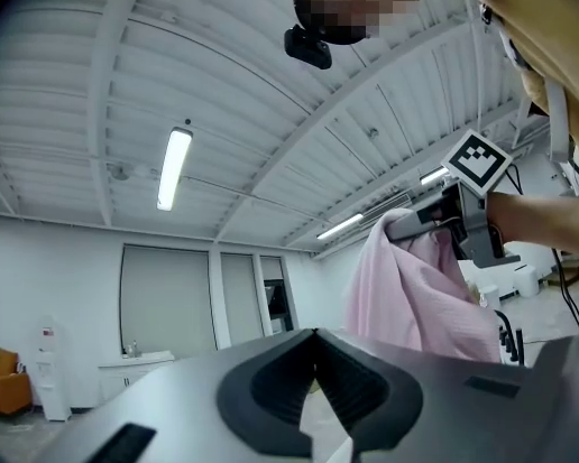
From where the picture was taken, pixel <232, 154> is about 1868 mm away.
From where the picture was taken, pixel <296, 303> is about 3887 mm away.
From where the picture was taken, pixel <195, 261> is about 3043 mm away.
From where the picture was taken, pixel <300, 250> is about 4628 mm away.
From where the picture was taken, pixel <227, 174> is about 2120 mm away.
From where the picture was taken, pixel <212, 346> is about 2481 mm away.
